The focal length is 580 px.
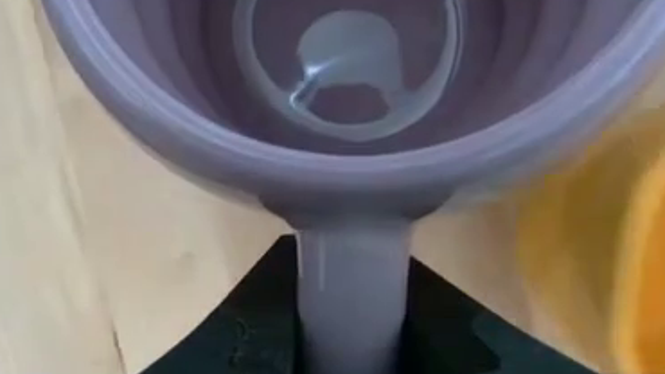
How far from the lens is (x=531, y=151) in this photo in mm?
71

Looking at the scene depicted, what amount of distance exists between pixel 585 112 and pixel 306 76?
78 mm

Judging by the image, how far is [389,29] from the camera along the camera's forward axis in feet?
0.449

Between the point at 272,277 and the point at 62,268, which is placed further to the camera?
the point at 62,268

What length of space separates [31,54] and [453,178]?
189mm

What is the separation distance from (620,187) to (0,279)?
20.3 cm

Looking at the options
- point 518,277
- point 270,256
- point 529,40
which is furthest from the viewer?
point 518,277

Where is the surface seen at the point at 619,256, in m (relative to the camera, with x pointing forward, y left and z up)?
(0.105, -0.049, -0.012)

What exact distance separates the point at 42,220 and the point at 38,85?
0.050 m

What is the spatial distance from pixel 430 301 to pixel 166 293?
0.482ft

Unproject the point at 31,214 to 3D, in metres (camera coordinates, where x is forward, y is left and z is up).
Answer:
(0.205, 0.111, -0.010)

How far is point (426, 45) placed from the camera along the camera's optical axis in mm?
137

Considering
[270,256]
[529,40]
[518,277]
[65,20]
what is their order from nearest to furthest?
[65,20]
[270,256]
[529,40]
[518,277]

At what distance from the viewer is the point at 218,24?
4.99 inches

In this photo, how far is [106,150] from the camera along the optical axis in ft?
0.666

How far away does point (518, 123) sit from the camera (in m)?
0.069

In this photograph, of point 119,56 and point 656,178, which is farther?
point 656,178

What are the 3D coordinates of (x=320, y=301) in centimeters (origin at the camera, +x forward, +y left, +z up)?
(7.4, 0.2, -1.4)

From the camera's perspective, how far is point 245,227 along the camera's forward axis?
0.663 feet

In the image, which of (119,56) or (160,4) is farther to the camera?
(160,4)

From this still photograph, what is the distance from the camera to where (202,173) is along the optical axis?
0.232 ft

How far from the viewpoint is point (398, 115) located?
0.133m
